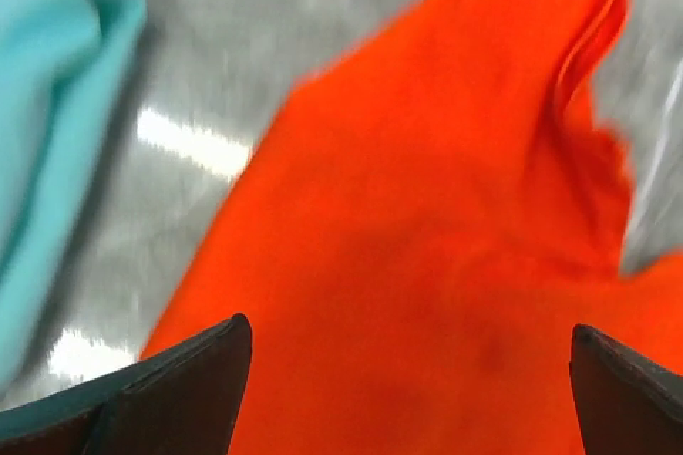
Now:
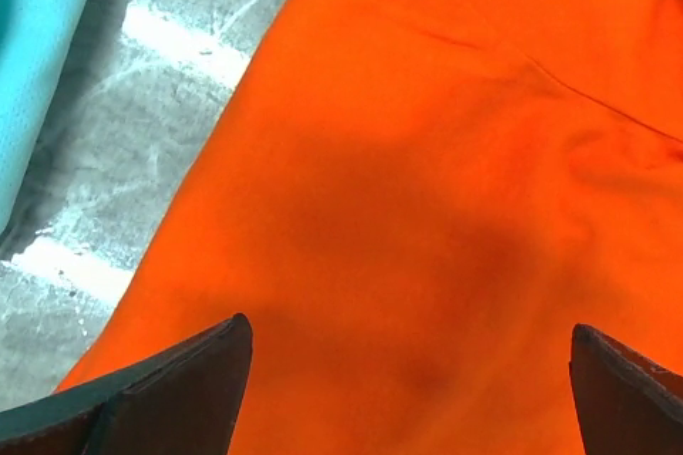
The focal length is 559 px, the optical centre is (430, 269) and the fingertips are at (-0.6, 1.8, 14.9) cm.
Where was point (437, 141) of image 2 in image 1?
[368, 262]
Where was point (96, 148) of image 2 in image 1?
[91, 299]
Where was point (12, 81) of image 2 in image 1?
[31, 256]
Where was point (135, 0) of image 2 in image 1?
[122, 193]
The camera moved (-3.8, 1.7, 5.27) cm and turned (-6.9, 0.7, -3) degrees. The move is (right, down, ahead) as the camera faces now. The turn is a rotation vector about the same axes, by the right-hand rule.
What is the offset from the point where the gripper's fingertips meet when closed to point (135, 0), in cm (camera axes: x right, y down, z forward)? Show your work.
In image 1: (122, 193)
Lens distortion: small
With the camera's turn undone = (122, 193) rotated by (6.9, -0.7, 3) degrees = (111, 105)
Parallax in y = 105 - 0 = 105 px
Pixels from centre = 105 - 269 = -164 px
Depth = (focal length × move down - pixels from centre × move ahead) / parallax = (559 × 1.7 - (-164) × 5.27) / 105 = (950.3 - (-864.28)) / 105 = 1814.58 / 105 = 17.3 cm
Right of the camera ≈ -9.3 cm
Down from the camera ≈ -8.4 cm
Offset = (right, down, depth) - fingertips = (-9.3, -8.4, 17.3) - (-0.6, 1.8, 14.9) = (-8.7, -10.2, 2.4) cm
Would closing now pinch that exact spot? no
